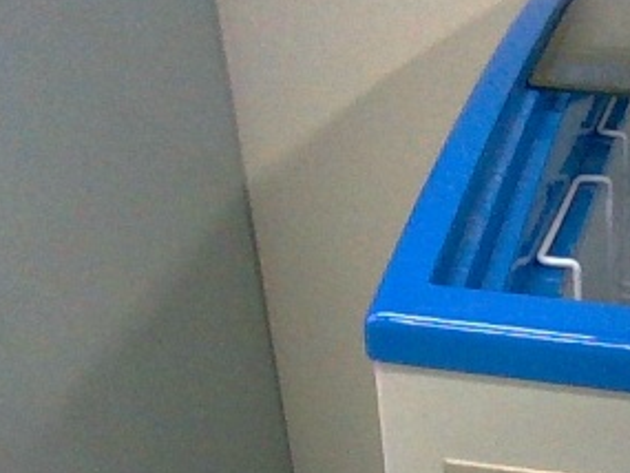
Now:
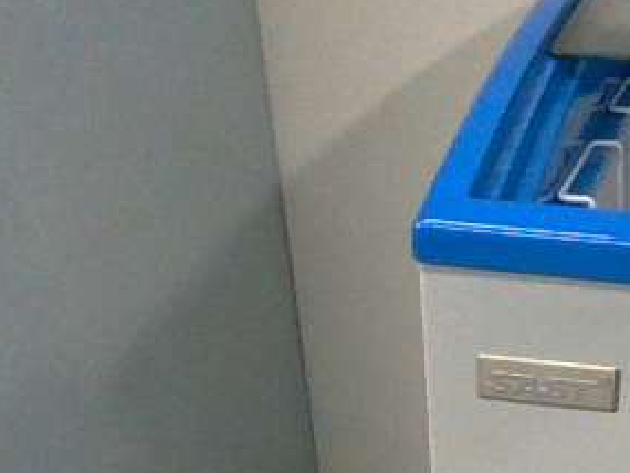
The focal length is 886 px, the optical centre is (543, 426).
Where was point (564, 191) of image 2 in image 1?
[545, 250]
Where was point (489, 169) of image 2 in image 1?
[458, 237]
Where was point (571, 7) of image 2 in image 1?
[556, 18]
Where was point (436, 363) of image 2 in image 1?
[396, 465]
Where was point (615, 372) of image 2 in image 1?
out of view
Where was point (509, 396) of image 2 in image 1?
out of view
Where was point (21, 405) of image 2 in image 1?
out of view
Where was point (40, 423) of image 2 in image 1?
out of view
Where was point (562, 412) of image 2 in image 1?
out of view
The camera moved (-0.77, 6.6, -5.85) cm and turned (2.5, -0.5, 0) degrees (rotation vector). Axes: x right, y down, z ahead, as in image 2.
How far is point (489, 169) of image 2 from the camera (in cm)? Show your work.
Same point in image 1: (458, 237)
Lens distortion: small
Without the rotation = (458, 237) rotated by (-2.5, 0.5, 0) degrees = (466, 277)
Shift in y = 277 - 169 = 108 px
Pixels from centre = 277 - 426 = -149 px
Depth = (focal length · move down - pixels from centre · move ahead) / shift = (886 · 6.6 - (-149) · (-5.85)) / 108 = (5847.6 - 871.65) / 108 = 4975.95 / 108 = 46.1 cm
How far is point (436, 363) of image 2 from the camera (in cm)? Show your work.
Same point in image 1: (396, 465)
Lens distortion: small
Without the rotation = (396, 465) rotated by (-2.5, 0.5, 0) degrees = (404, 504)
Shift in y = 504 - 363 = 141 px
Pixels from centre = 504 - 426 = 78 px
Depth = (focal length · move down - pixels from centre · move ahead) / shift = (886 · 6.6 - 78 · (-5.85)) / 141 = (5847.6 - (-456.3)) / 141 = 6303.9 / 141 = 44.7 cm
